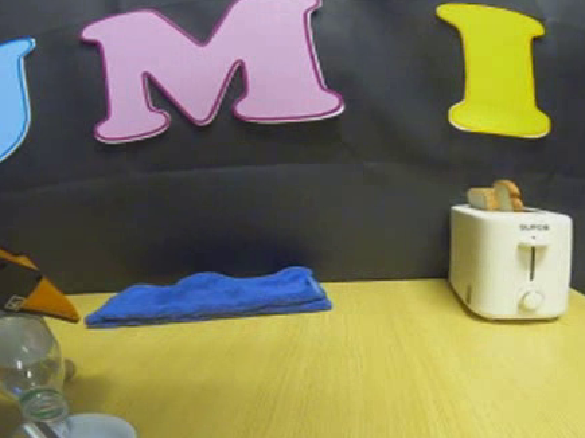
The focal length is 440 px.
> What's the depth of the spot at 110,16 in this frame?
~0.628 m
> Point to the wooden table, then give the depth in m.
471,425, 0.281 m
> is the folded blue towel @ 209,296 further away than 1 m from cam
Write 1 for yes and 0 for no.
0
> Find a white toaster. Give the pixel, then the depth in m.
510,261, 0.472 m
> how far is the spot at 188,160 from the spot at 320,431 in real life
~0.506 m
